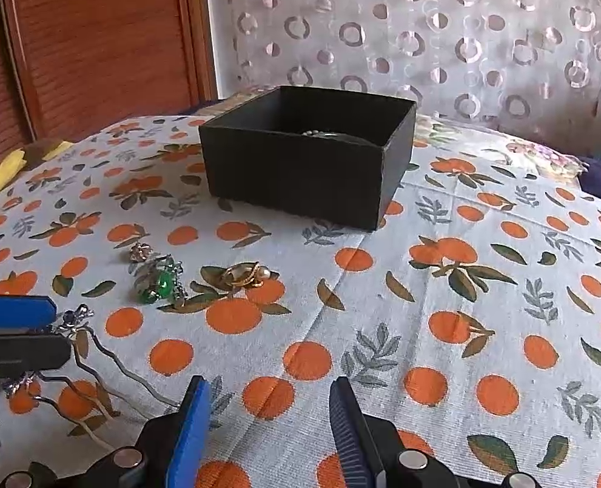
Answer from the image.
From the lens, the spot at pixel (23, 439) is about 114mm away.
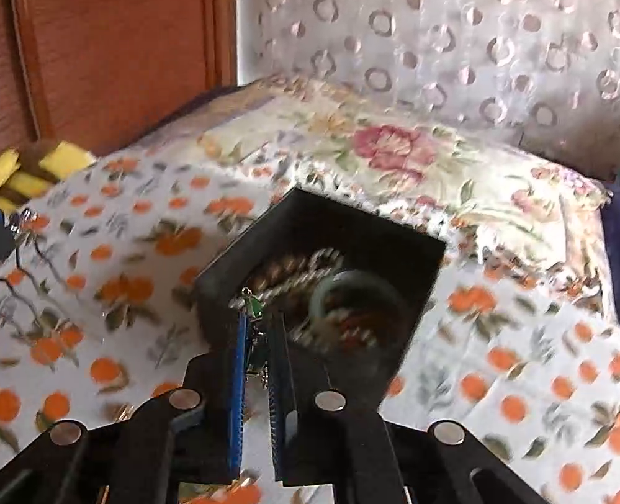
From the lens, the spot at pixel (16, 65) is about 608mm away.
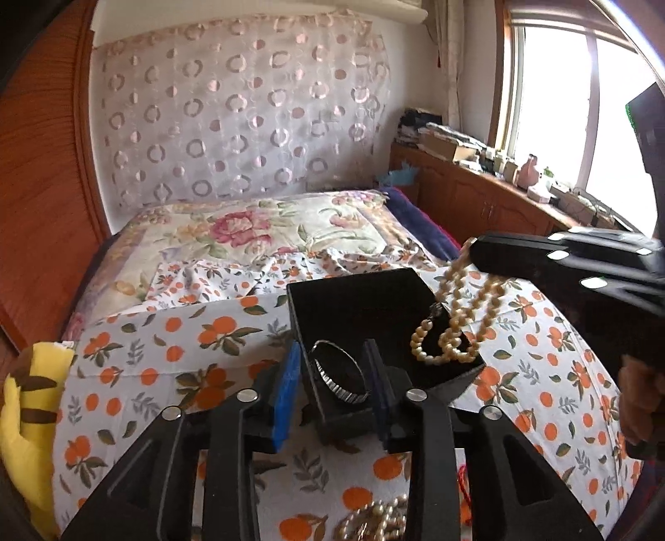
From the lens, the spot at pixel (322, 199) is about 1244mm away.
